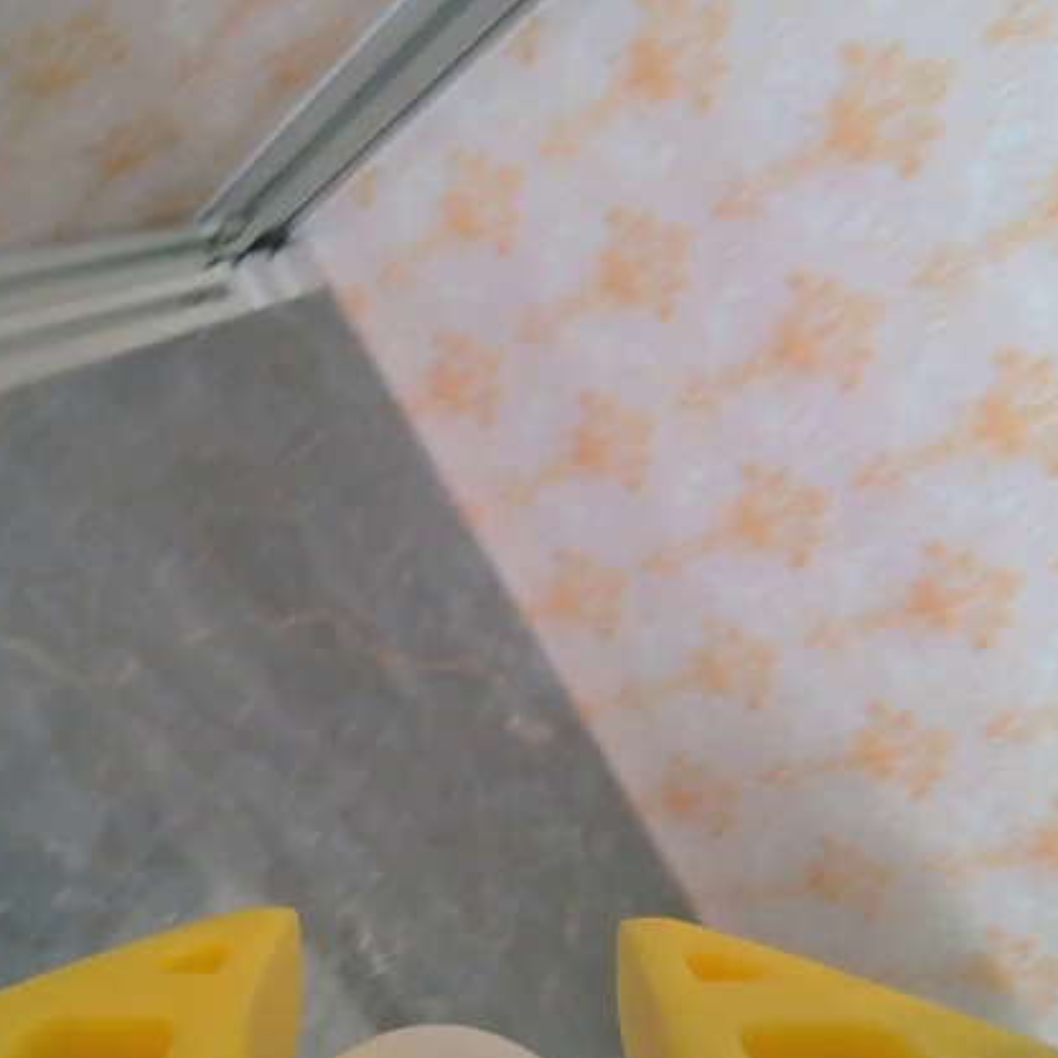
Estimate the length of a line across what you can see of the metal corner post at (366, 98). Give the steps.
Real size ≈ 4.3 cm
Opposite edges: (335, 66), (395, 128)
Size in the image = sqrt((395 - 335)^2 + (128 - 66)^2) = 86 px
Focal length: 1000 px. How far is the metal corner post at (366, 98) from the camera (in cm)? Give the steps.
Distance from the camera = focal length * real size / size in the image = 1000 * 4.3 / 86 = 50.0 cm
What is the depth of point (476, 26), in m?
0.471
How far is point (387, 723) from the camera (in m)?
0.499
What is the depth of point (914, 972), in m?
0.571
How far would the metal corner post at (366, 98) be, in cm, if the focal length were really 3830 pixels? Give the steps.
Distance from the camera = focal length * real size / size in the image = 3830 * 4.3 / 86 = 191.5 cm
